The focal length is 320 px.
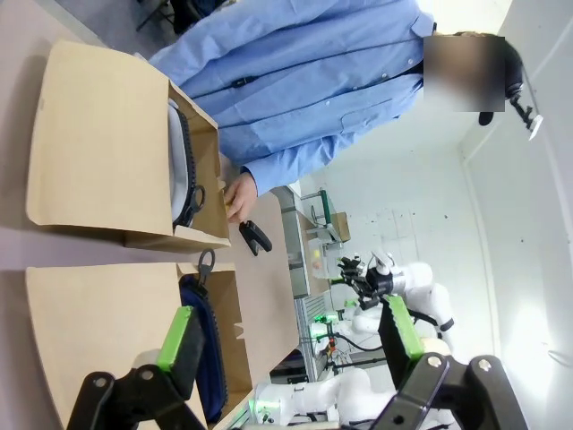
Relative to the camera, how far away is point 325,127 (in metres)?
0.780

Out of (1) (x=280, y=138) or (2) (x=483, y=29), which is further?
(2) (x=483, y=29)

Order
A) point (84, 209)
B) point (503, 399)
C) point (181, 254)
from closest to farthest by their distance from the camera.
1. point (503, 399)
2. point (84, 209)
3. point (181, 254)

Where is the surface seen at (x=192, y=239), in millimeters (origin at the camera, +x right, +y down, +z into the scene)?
(-126, 27, 423)

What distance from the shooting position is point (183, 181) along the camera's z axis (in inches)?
16.75

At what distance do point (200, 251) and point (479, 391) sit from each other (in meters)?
0.553

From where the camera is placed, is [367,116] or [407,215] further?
[407,215]

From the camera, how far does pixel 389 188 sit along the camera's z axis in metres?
3.808

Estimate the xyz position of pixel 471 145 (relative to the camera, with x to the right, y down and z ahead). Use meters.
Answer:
(2.253, -0.903, 3.448)

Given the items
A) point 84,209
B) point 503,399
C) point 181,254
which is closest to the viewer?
point 503,399

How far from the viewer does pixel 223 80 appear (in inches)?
26.31

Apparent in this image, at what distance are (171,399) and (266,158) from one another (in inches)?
31.13

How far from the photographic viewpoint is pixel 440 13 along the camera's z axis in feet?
6.829

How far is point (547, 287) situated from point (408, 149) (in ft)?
7.553

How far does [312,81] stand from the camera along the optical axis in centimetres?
66.8

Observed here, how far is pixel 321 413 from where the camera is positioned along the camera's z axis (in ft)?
3.168

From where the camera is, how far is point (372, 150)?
12.333ft

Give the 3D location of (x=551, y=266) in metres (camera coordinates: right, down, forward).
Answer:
(2.346, 0.413, 2.177)

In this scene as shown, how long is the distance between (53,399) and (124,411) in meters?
0.201

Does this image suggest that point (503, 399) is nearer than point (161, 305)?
Yes

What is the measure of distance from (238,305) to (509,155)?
3.243 meters

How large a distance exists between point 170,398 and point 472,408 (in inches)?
3.66

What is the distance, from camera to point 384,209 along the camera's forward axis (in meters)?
3.770
